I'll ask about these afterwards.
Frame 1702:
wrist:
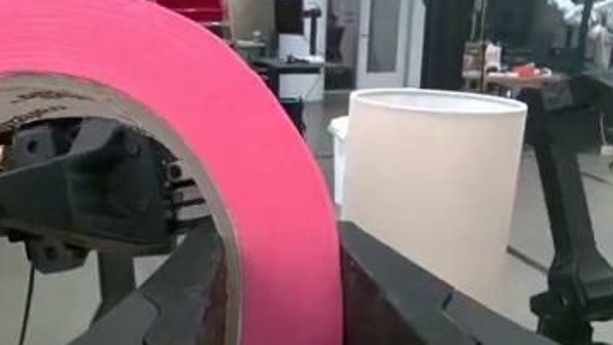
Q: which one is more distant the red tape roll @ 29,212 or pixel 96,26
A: red tape roll @ 29,212
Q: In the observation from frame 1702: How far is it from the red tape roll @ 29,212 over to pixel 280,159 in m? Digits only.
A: 0.133
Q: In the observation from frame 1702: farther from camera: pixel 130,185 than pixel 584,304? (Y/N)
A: N
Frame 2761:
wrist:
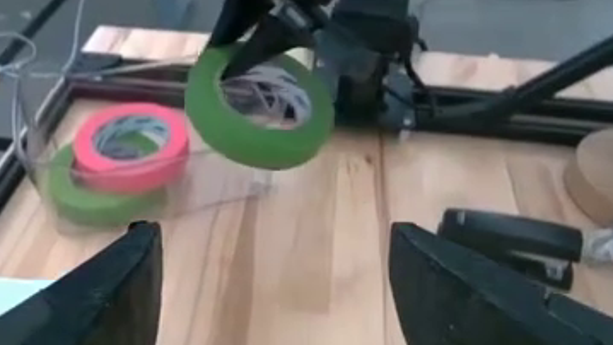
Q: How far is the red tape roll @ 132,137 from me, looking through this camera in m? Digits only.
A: 0.582
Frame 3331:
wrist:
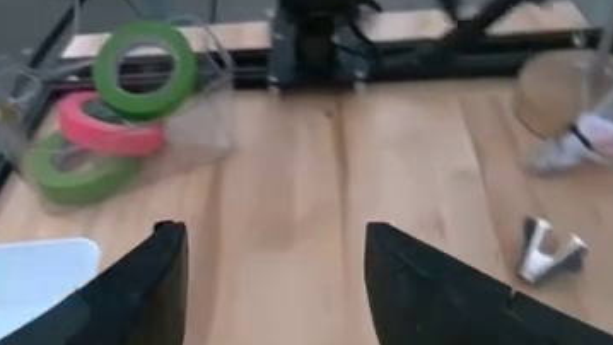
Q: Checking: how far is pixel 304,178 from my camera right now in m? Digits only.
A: 0.594
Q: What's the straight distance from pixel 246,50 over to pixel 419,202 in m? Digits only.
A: 0.342
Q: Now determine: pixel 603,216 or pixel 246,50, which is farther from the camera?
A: pixel 246,50
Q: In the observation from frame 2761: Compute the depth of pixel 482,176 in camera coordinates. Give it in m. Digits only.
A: 0.636
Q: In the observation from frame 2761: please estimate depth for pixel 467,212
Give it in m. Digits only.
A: 0.540
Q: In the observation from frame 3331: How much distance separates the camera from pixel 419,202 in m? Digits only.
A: 0.561
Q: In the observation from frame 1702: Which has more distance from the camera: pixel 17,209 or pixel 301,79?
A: pixel 301,79
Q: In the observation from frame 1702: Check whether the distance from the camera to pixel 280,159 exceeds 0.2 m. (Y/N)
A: N
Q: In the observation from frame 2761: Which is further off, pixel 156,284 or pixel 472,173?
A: pixel 472,173
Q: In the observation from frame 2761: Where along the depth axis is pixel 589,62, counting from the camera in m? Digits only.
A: 0.610
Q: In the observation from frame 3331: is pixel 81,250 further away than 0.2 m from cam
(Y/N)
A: Y
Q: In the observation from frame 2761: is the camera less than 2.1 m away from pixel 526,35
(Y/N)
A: N
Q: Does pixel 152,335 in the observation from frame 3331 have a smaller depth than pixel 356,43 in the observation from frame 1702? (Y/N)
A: Y
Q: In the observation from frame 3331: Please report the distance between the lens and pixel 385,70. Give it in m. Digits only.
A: 0.704
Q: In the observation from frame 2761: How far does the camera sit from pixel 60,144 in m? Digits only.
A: 0.615
